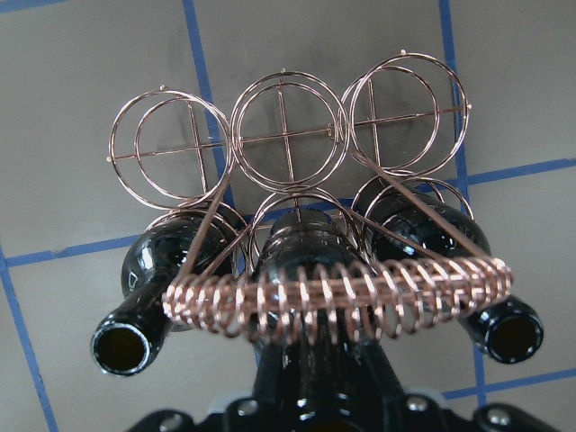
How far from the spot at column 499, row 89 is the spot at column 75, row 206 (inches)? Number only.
17
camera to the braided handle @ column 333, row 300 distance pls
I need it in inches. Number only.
4
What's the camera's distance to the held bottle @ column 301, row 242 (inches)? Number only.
9
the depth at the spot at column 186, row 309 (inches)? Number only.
4
